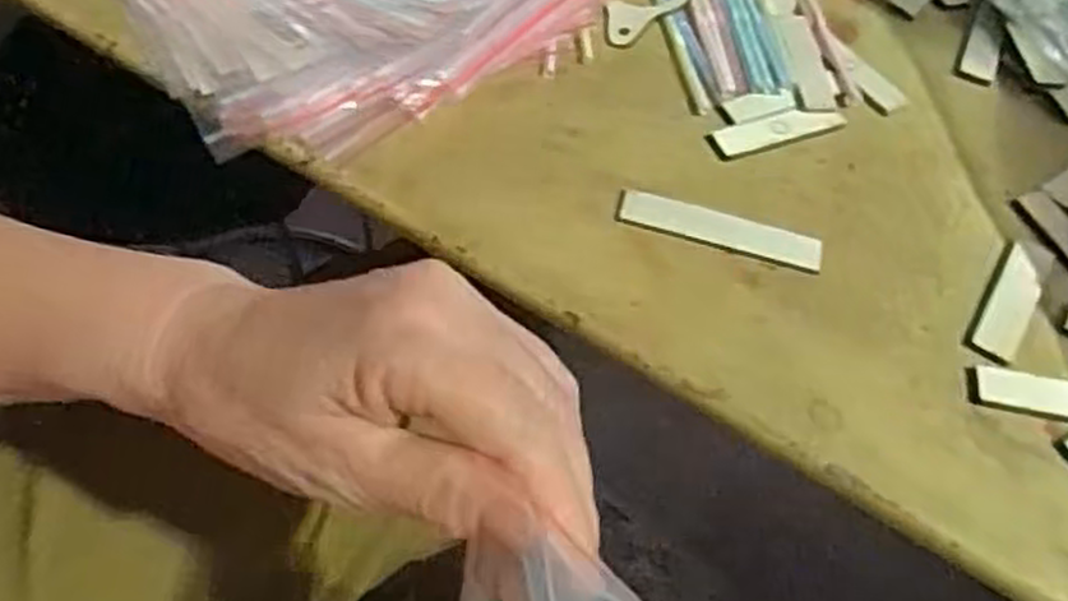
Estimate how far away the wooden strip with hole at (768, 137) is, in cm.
41.9
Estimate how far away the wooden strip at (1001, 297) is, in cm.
36.6
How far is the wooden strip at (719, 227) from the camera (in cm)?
38.0
